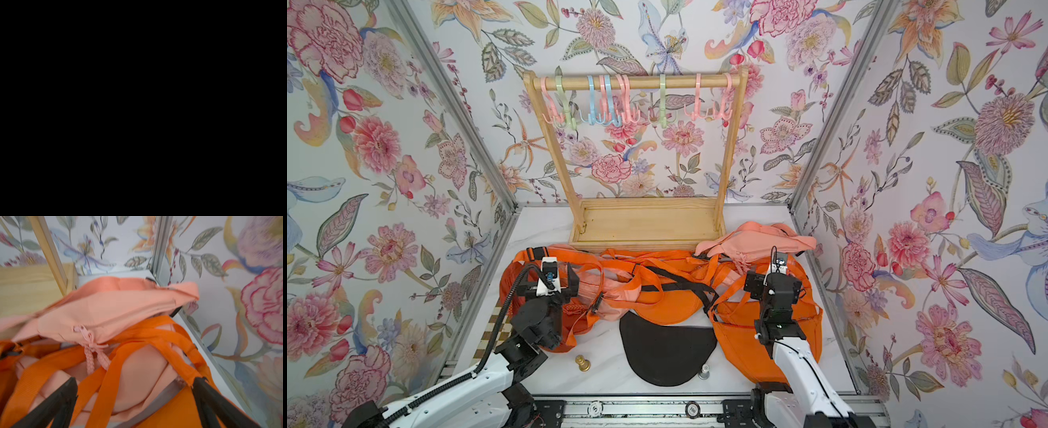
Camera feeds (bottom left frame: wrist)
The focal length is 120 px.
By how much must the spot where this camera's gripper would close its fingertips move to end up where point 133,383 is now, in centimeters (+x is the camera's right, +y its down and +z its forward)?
(-0.7, 3.7, 8.1)

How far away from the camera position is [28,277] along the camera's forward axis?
14.16 inches

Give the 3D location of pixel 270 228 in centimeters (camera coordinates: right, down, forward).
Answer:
(20.8, -14.1, 20.0)

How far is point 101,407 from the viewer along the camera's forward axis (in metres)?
0.148

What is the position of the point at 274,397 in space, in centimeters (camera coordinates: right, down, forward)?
(24.2, 12.9, 23.7)

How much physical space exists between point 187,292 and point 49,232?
31.6 centimetres

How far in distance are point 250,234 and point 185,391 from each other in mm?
286

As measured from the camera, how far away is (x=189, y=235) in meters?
0.352

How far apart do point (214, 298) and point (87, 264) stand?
0.457m

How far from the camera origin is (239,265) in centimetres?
24.8

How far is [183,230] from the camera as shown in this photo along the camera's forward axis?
1.220ft

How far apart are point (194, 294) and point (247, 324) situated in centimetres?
11.7

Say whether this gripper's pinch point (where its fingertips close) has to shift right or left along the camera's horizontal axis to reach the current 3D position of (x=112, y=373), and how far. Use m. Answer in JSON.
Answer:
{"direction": "left", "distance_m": 0.040}

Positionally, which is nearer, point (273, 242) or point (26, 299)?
point (273, 242)

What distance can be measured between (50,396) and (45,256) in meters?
0.283

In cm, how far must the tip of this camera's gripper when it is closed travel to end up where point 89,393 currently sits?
9.6

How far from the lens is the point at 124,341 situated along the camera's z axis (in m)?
0.239

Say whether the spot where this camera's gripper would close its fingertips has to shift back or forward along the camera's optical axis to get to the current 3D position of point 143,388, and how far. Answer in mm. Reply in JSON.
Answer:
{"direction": "forward", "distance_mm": 77}

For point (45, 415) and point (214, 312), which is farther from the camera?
point (214, 312)

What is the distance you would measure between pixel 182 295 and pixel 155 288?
6.5 centimetres

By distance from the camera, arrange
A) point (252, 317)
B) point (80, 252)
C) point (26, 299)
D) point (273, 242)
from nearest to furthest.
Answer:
point (273, 242) < point (252, 317) < point (26, 299) < point (80, 252)

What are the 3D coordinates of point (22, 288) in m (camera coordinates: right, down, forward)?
(-0.377, -0.099, 0.348)

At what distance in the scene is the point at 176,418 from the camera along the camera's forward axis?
176 millimetres

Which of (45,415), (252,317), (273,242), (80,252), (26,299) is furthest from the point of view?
(80,252)

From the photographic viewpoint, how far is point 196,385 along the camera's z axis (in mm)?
99

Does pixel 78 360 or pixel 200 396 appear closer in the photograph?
pixel 200 396

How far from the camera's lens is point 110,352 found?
247 millimetres
